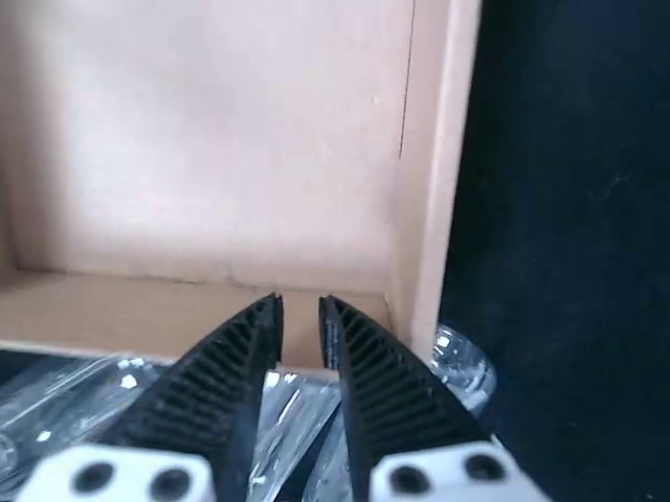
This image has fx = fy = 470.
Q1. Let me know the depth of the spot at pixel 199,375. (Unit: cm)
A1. 9.7

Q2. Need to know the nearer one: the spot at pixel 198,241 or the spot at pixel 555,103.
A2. spot at pixel 555,103

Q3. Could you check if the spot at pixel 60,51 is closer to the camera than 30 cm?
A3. yes

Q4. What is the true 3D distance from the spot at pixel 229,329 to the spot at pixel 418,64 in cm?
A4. 8.9

